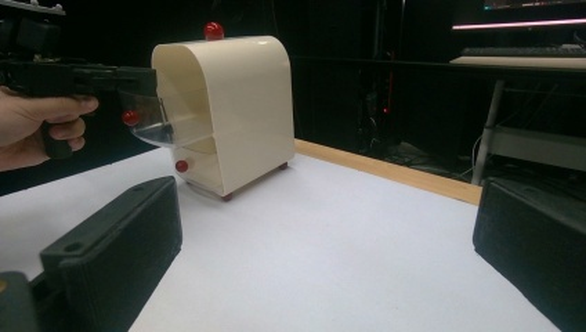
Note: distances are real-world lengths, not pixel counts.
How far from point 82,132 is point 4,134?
7.4 cm

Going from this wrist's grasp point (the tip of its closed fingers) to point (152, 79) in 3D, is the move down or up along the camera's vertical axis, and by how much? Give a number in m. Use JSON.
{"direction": "up", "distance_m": 0.107}

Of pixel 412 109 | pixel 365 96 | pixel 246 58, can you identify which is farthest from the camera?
pixel 412 109

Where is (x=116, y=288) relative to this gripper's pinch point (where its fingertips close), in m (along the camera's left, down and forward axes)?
(0.045, 0.019, -0.051)

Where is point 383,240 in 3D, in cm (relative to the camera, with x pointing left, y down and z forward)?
(-10.3, 8.4, 34.1)

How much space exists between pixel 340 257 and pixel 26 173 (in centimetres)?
99.0

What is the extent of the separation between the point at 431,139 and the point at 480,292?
194.3 centimetres

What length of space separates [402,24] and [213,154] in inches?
77.17

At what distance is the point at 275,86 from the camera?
17.24 inches

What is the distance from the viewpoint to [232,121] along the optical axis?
39.2 cm

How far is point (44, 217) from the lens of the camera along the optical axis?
40.9cm

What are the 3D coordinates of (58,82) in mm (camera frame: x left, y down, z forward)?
(236, -84, 300)

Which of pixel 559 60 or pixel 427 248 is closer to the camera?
pixel 427 248

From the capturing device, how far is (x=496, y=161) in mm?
1802

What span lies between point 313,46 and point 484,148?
94.6 cm

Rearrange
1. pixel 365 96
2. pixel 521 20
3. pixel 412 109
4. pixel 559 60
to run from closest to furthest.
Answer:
1. pixel 559 60
2. pixel 521 20
3. pixel 365 96
4. pixel 412 109

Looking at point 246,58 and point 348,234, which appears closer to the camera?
point 348,234

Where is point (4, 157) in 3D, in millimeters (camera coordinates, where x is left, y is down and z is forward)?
(309, -9, 320)

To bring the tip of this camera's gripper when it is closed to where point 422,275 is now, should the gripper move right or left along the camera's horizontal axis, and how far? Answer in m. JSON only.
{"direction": "right", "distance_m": 0.116}

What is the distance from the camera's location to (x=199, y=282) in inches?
11.61

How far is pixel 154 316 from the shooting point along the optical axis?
261 mm

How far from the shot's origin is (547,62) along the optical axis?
1052 millimetres

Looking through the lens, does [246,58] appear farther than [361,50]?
No

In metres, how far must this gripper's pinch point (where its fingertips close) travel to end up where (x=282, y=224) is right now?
0.272

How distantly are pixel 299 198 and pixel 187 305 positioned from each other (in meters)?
0.207

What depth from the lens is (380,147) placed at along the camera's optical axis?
2107 mm

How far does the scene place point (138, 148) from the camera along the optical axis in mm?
1121
